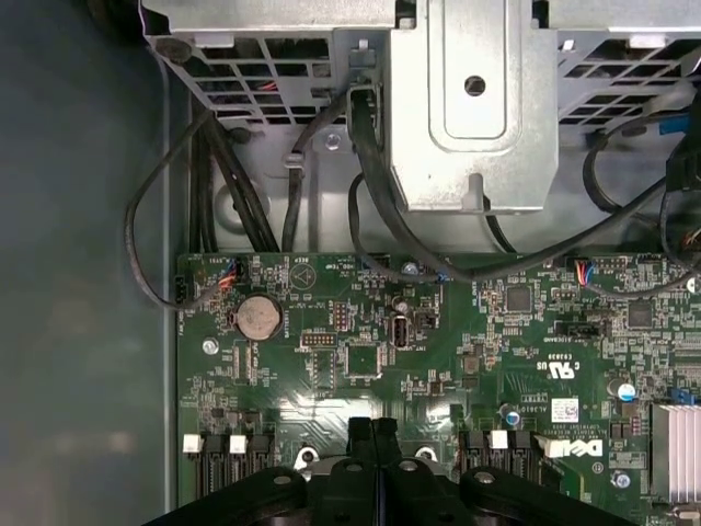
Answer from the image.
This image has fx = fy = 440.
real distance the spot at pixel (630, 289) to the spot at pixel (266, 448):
18.5 centimeters.
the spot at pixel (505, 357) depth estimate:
20.5 centimeters.
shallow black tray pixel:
Not in view.
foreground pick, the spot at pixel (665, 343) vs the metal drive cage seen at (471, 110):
The metal drive cage seen at (471, 110).
